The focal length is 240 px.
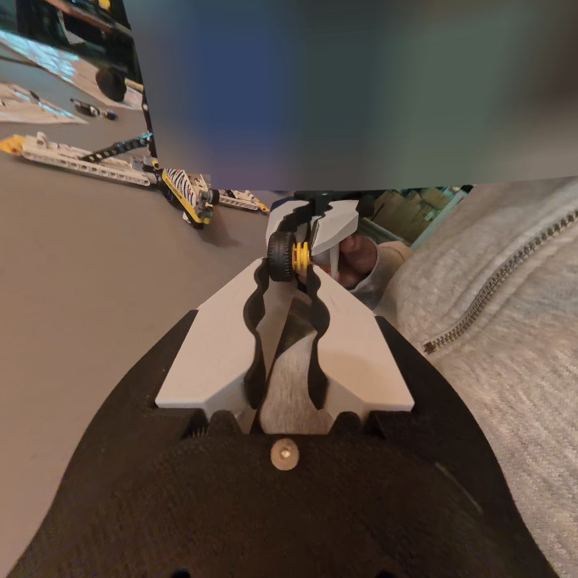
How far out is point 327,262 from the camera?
251mm

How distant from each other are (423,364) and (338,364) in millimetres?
26

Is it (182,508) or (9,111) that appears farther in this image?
(9,111)

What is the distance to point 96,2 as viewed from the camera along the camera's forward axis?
6.240 ft

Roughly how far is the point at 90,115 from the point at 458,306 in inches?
21.98

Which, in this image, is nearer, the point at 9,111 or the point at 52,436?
the point at 52,436

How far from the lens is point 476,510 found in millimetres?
43

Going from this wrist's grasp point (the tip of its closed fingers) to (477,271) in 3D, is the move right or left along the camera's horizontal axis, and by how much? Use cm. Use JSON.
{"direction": "right", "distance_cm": 10.9}

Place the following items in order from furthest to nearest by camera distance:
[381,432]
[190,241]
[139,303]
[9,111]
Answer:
[9,111] → [190,241] → [139,303] → [381,432]

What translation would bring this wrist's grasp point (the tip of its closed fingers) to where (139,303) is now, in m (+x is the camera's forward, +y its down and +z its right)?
(0.022, 0.025, -0.108)

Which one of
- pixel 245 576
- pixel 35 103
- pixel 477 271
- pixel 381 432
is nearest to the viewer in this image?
pixel 245 576

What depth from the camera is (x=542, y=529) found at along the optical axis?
0.073 m

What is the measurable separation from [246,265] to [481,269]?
0.208 m

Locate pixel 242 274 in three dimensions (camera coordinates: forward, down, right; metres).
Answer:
(0.120, -0.007, -0.023)

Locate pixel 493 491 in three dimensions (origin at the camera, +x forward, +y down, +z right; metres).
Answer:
(0.048, 0.040, 0.041)

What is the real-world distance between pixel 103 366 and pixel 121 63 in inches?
111.34

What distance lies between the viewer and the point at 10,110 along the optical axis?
28.7 centimetres

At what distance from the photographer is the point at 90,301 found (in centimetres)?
15.9

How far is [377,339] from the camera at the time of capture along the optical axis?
8.3cm

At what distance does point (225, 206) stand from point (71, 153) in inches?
6.81

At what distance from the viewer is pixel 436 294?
0.529 feet

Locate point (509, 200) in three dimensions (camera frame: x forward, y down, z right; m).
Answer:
(0.142, -0.052, 0.130)

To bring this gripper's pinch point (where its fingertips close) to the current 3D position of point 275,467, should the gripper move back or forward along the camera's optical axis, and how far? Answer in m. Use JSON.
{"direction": "back", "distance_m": 0.104}

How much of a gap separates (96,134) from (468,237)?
0.470 m

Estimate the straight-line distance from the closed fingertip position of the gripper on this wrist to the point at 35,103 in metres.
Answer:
0.458

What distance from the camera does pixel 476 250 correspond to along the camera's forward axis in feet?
0.480

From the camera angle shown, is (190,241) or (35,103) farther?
(35,103)
